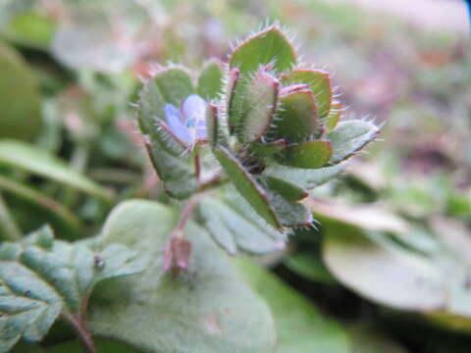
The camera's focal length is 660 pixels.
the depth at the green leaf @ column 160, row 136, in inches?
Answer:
I'd say 2.5 in.
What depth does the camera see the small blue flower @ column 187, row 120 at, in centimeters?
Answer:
The camera is 6.2 cm from the small blue flower @ column 187, row 120.
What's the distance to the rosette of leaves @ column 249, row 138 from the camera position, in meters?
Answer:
0.058 m.
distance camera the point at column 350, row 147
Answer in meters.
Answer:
0.057 m from the camera.
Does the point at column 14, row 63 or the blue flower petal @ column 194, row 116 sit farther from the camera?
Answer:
I'd go with the point at column 14, row 63.
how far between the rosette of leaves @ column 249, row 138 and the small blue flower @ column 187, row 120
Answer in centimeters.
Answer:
It's about 0.7 cm.
